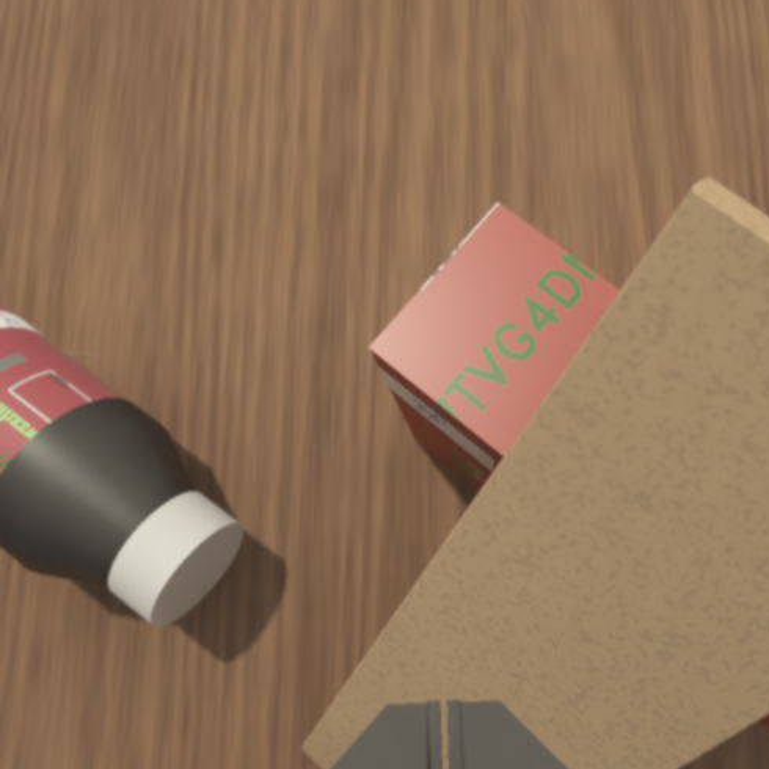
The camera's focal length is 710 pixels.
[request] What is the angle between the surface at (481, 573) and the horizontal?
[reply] 47°
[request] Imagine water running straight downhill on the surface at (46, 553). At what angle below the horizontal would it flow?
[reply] 49°
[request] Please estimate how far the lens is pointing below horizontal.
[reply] 72°
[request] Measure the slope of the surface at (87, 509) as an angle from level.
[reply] 25°
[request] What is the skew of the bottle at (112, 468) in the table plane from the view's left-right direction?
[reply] 37°
